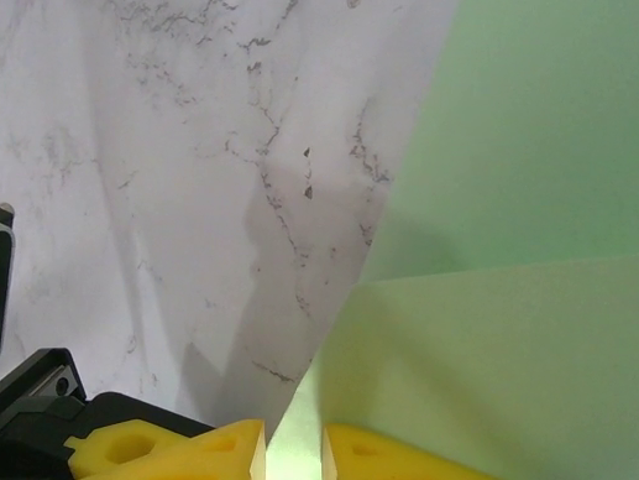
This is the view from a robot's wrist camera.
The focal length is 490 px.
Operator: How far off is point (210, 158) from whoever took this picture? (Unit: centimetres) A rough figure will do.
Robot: Maybe 16 cm.
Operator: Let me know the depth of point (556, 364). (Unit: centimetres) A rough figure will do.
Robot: Roughly 7 cm.
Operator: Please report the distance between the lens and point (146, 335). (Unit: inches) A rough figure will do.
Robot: It's 8 in away.
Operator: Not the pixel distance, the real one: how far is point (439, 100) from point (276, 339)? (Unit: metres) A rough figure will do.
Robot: About 0.07 m, straight-line.
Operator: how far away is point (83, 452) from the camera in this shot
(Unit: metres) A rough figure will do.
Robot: About 0.11 m.
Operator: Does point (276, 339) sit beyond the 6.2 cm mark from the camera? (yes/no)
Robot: Yes.
